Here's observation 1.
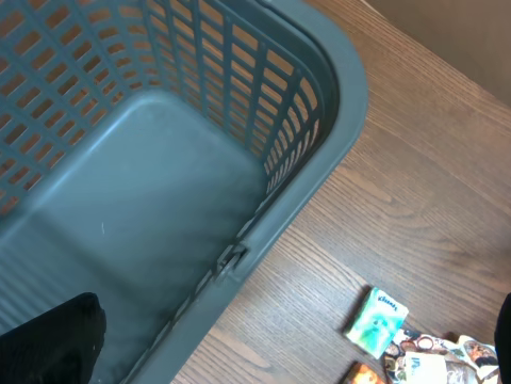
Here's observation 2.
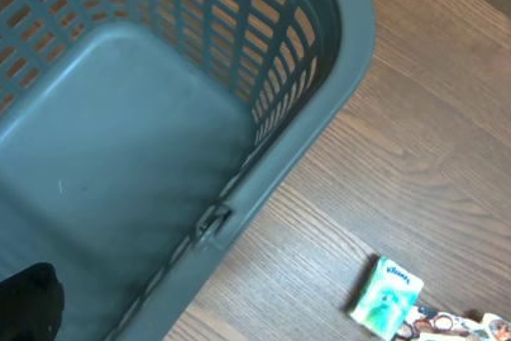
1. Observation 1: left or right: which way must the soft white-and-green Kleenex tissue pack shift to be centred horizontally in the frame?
Left
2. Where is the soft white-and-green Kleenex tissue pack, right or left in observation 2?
Right
